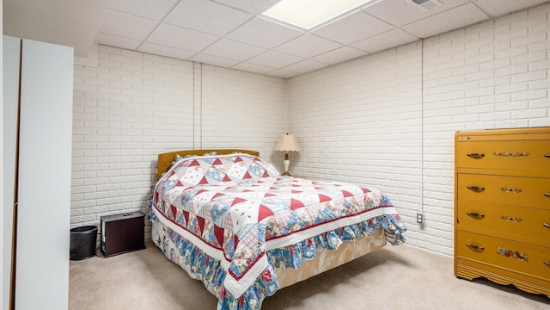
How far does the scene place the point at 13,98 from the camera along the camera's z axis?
1272 millimetres

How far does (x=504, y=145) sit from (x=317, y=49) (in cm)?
209

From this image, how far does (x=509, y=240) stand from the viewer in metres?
2.29

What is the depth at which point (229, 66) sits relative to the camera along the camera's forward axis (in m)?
4.17

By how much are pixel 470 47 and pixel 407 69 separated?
0.63 metres

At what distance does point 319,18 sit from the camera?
9.21 feet

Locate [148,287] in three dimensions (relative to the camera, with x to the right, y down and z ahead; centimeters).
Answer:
(-102, 106, 238)

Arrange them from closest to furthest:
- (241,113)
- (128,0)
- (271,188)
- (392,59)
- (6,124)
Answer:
(6,124)
(128,0)
(271,188)
(392,59)
(241,113)

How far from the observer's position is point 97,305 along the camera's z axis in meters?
2.11

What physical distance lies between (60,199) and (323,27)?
252 centimetres

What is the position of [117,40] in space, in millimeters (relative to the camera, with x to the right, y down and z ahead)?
(-1677, -1211, 3154)

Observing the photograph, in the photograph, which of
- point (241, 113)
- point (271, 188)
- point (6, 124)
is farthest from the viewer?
point (241, 113)

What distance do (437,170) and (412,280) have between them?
1.20 metres

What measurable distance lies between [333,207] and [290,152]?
2.61 metres

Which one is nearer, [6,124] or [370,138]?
[6,124]

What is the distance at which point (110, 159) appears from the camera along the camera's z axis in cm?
335

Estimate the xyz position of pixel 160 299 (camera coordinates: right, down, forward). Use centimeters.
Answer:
(-85, 107, 220)

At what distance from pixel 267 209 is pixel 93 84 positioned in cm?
255

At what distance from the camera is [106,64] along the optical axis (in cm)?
330

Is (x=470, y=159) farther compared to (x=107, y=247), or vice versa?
(x=107, y=247)

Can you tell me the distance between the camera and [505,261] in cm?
230

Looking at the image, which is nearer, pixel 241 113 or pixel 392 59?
pixel 392 59

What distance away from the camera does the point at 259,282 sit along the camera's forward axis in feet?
5.96
